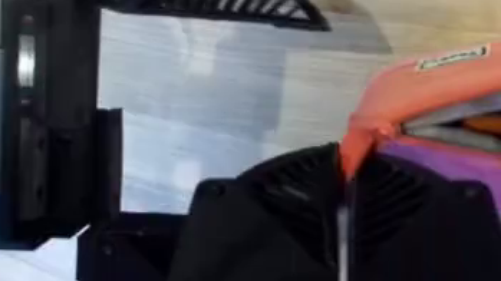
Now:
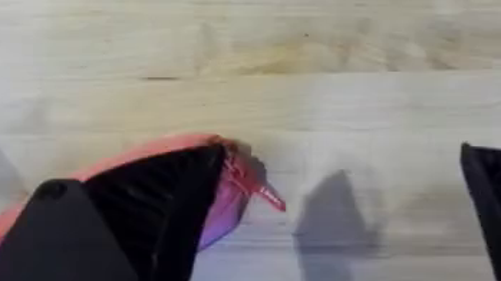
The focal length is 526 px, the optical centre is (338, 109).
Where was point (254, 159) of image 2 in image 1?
out of view
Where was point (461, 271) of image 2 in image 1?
out of view
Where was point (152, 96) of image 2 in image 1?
out of view
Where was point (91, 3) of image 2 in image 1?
out of view
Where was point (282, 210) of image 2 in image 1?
out of view
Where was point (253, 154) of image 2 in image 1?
out of view
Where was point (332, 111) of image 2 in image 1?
out of view
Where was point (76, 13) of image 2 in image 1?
out of view
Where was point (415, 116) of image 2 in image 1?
out of view
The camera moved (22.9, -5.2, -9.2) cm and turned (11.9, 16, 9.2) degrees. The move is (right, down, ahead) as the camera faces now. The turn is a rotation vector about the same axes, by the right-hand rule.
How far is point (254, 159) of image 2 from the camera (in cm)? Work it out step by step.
In image 1: out of view, so can't triangulate
Estimated depth ≈ 40.2 cm
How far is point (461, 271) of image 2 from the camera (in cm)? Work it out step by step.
In image 1: out of view, so can't triangulate
Estimated depth ≈ 36.8 cm
